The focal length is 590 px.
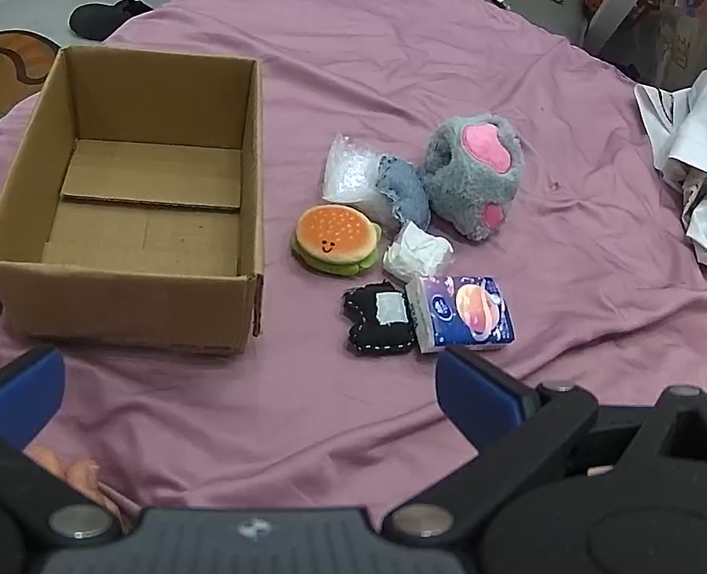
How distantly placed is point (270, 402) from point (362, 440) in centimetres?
6.3

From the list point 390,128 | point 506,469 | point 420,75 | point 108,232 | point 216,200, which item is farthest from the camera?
point 420,75

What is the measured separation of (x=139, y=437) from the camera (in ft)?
1.069

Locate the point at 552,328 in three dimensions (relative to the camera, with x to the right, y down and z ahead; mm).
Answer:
(151, 34, 426)

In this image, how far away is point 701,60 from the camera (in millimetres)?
916

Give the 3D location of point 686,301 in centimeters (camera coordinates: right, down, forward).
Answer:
(29.7, 2.2, 45.8)

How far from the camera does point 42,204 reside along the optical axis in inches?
14.27

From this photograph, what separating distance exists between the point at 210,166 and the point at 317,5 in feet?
0.981

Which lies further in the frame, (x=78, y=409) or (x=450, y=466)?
(x=450, y=466)

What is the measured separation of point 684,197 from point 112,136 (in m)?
0.589

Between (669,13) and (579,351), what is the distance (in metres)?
0.850

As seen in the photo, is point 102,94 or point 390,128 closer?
point 102,94

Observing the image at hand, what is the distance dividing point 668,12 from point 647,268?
2.355 ft

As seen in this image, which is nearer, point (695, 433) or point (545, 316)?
point (695, 433)

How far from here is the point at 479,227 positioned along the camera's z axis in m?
0.453

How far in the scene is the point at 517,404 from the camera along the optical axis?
0.107 metres

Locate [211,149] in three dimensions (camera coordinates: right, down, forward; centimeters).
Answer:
(-11.6, -11.3, 46.1)

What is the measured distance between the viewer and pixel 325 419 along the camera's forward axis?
0.363 metres

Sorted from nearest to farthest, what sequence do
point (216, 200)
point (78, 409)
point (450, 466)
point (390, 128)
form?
point (78, 409) < point (450, 466) < point (216, 200) < point (390, 128)

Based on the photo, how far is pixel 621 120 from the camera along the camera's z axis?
63.2cm

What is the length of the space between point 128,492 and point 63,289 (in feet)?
0.412

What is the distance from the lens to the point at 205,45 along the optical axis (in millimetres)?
532

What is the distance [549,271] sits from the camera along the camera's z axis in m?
0.468
